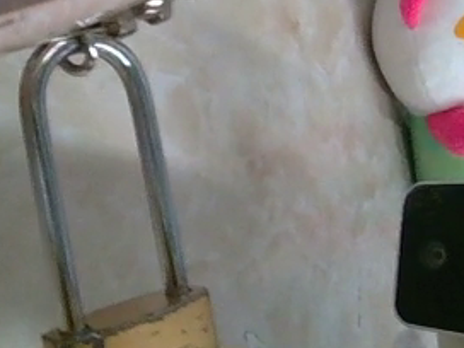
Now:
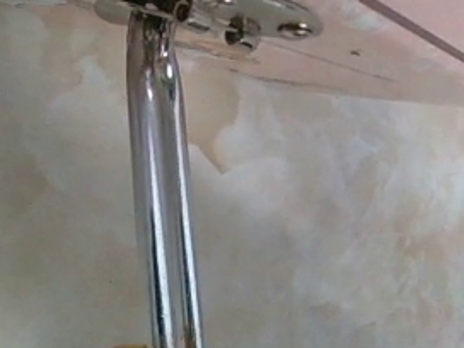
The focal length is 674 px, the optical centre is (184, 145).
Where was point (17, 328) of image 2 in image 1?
out of view
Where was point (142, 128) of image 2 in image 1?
moved
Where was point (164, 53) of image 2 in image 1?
moved
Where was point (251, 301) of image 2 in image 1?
[94, 300]
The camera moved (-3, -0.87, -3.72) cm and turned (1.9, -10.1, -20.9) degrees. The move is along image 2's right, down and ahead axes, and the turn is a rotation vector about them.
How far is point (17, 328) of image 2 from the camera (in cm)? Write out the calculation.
Same point in image 1: out of view, so can't triangulate
Estimated depth ≈ 15.9 cm
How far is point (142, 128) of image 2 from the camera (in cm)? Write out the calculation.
Same point in image 1: it moved, so can't triangulate
Estimated depth ≈ 9.0 cm
